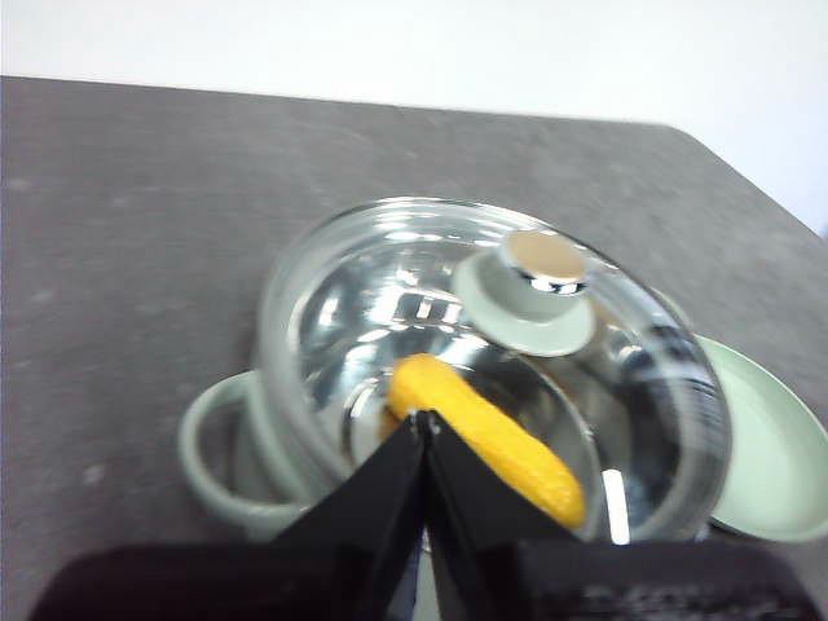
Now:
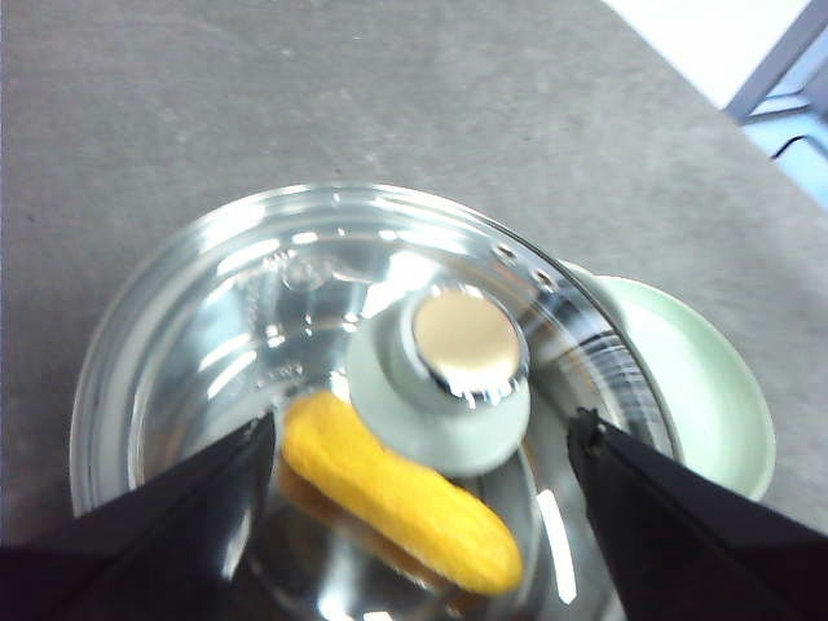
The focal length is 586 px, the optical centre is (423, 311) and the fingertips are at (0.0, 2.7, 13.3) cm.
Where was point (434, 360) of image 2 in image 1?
[523, 266]
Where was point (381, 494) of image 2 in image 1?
[465, 426]
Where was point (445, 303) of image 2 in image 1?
[533, 238]
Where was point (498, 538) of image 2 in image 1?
[562, 478]
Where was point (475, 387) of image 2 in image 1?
[552, 281]
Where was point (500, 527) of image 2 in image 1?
[565, 471]
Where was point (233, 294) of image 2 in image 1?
[372, 267]
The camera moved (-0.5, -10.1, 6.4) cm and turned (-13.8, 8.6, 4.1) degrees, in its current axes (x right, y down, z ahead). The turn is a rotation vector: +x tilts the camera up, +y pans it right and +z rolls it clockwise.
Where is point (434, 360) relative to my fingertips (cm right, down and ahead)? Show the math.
Same point in image 1: (523, 266)
Lens distortion: small
Without the rotation = (523, 266) rotated by (13.8, -8.6, -4.1) degrees = (428, 116)
Parallax in y = 116 - 360 = -244 px
Pixels from centre = 116 - 311 = -195 px
Depth = (focal length * move down - pixels from centre * move ahead) / parallax = (586 * (-10.1) - (-195) * 6.4) / (-244) = (-5918.6 - (-1248)) / (-244) = -4670.6 / (-244) = 19.1 cm
Right of the camera = (x - centre x) * depth / focal length = (434 - 423) * 19.1 / 586 = 0.4 cm
Down from the camera = (y - centre y) * depth / focal length = (360 - 311) * 19.1 / 586 = 1.6 cm
From the fingertips = (right, down, depth) - fingertips = (0.4, 1.6, 19.1) - (0.0, 2.7, 13.3) = (0.4, -1.1, 5.8) cm
Between the fingers? no
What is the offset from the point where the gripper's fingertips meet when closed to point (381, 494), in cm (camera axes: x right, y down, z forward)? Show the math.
Same point in image 1: (465, 426)
Lens distortion: small
Without the rotation = (465, 426) rotated by (13.8, -8.6, -4.1) degrees = (380, 283)
Parallax in y = 283 - 494 = -211 px
Pixels from centre = 283 - 311 = -28 px
Depth = (focal length * move down - pixels from centre * move ahead) / parallax = (586 * (-10.1) - (-28) * 6.4) / (-211) = (-5918.6 - (-179.2)) / (-211) = -5739.4 / (-211) = 27.2 cm
Right of the camera = (x - centre x) * depth / focal length = (381 - 423) * 27.2 / 586 = -1.9 cm
Down from the camera = (y - centre y) * depth / focal length = (494 - 311) * 27.2 / 586 = 8.5 cm
From the fingertips = (right, down, depth) - fingertips = (-1.9, 8.5, 27.2) - (0.0, 2.7, 13.3) = (-1.9, 5.8, 13.9) cm
Between the fingers? no
